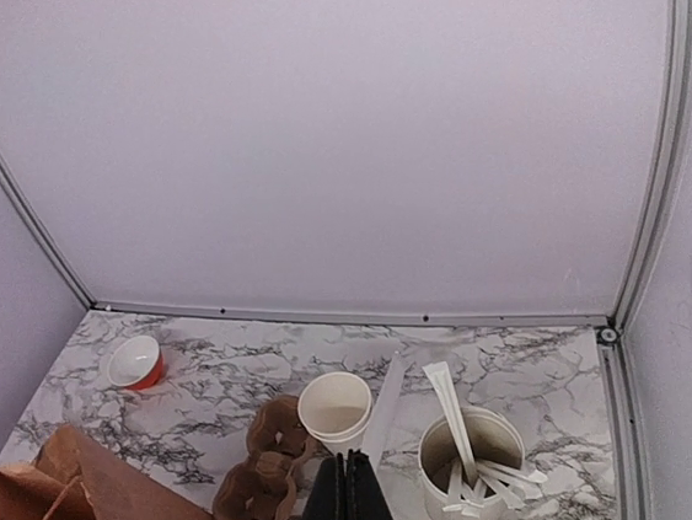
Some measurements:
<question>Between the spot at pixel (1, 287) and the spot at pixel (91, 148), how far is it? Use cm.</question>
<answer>The segment joining the spot at pixel (91, 148) and the spot at pixel (1, 287) has a length of 42.7 cm.</answer>
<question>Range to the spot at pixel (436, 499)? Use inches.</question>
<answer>From the lens, the spot at pixel (436, 499) is about 14.4 in away.</answer>
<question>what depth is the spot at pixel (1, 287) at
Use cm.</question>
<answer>The spot at pixel (1, 287) has a depth from the camera of 73.8 cm.</answer>
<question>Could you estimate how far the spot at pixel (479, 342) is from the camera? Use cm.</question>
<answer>The distance between the lens and the spot at pixel (479, 342) is 64.5 cm.</answer>
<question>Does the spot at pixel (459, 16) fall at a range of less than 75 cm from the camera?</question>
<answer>yes</answer>
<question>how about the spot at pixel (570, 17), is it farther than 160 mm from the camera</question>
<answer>yes</answer>
